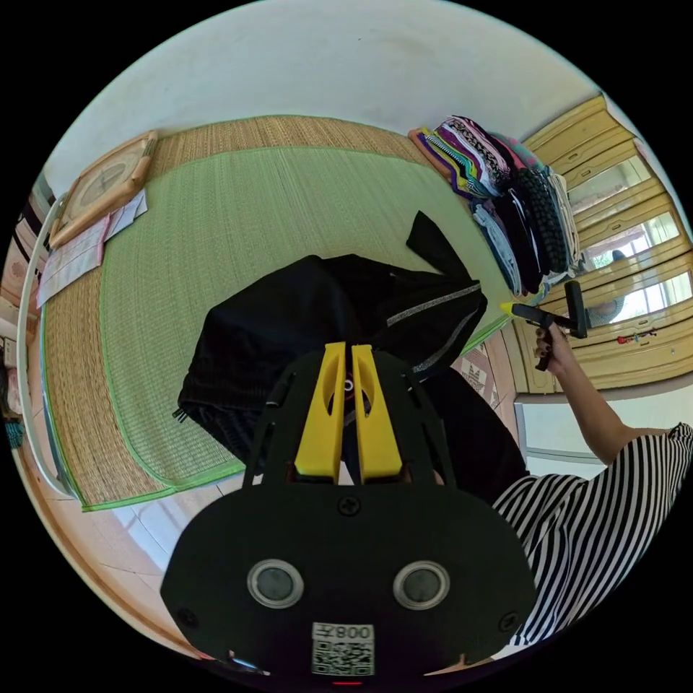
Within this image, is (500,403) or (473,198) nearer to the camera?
(473,198)

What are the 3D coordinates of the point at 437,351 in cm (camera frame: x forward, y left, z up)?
(48.5, -21.9, 0.0)

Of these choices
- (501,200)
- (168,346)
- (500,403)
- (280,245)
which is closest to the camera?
(168,346)

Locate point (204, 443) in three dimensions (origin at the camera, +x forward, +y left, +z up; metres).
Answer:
(0.291, 0.266, -0.167)

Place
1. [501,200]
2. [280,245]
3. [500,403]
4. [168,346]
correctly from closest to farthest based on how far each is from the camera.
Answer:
[168,346] → [280,245] → [501,200] → [500,403]

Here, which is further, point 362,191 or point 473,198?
point 473,198

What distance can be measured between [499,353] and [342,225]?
2.132 m

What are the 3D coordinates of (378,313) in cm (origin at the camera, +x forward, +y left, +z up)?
(42.6, -5.9, 8.1)

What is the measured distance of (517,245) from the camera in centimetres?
68.1

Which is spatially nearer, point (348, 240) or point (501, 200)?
point (348, 240)

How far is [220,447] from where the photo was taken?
0.301m

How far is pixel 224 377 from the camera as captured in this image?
301mm

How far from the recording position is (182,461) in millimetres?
266

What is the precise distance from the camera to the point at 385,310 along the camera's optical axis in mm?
429

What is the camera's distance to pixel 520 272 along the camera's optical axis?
2.378 feet

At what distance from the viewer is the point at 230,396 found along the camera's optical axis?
29.9cm

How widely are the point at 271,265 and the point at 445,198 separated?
0.854 m

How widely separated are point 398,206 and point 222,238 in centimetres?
55.2

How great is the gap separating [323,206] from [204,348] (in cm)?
45.6

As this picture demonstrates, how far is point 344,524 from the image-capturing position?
0.142 feet

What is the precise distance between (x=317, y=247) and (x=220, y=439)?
0.452 meters

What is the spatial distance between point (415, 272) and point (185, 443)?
2.144ft

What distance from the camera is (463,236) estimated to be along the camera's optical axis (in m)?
0.701
